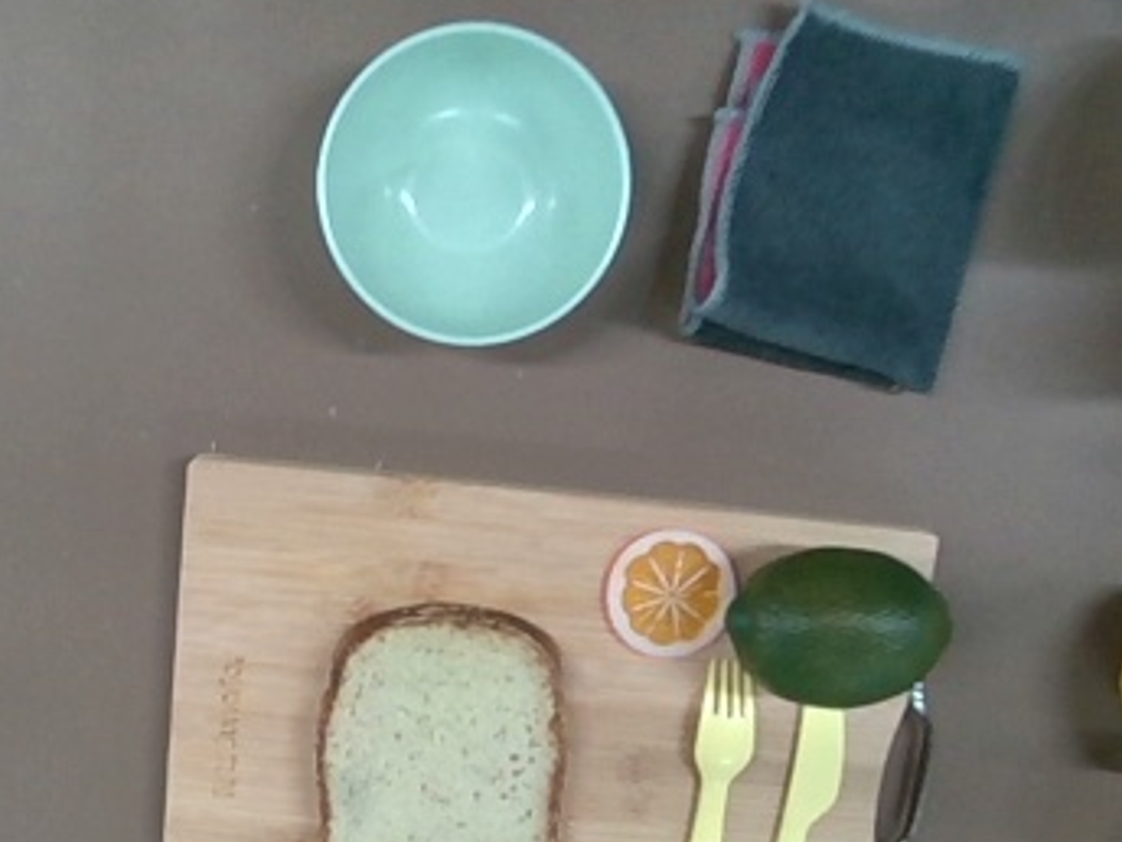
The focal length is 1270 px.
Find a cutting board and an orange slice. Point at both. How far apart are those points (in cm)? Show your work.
Cutting board: at (295, 549), depth ≈ 55.3 cm
Orange slice: at (670, 582), depth ≈ 54.8 cm
Gap across the image ≈ 16.3 cm
Depth gap = 55.3 - 54.8 = 0.5 cm
Distance = √(gap across the image² + depth gap²) = √(16.3² + 0.5²) = 16.3 cm
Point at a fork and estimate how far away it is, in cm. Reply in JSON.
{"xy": [728, 690], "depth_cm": 55.6}
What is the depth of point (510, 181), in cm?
51.6
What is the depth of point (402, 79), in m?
0.488
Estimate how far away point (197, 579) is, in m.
0.556
